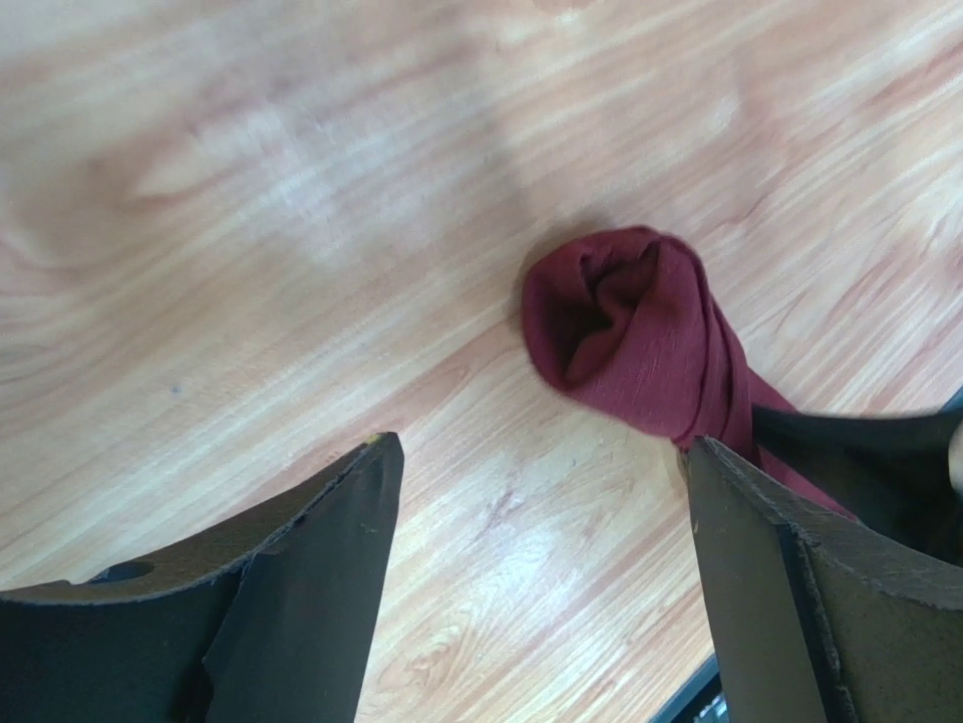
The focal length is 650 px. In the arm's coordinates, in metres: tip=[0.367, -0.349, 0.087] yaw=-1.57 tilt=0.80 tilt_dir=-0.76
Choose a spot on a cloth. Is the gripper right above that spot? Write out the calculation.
Cloth: pixel (634, 347)
Spot straight below the gripper: (409, 363)
Error right in the picture ≈ 0.062 m
Error up in the picture ≈ 0.004 m
Picture right, in the arm's axes = (cos(yaw), sin(yaw)) = (cos(-1.57), sin(-1.57)) = (0.001, -1.000)
Picture up, in the arm's axes = (-sin(yaw), cos(yaw)) = (1.000, 0.001)
Move = error right × picture right + error up × picture up = 0.062 × (0.001, -1.000) + 0.004 × (1.000, 0.001) = (0.004, -0.062) m
New position = tip + move = (0.367, -0.349) + (0.004, -0.062) = (0.371, -0.411) m
Distance to move = √(0.004² + (-0.062)²) = 0.062 m
Lined up (within 0.02 m)? 0.062 ≥ 0.02, so no
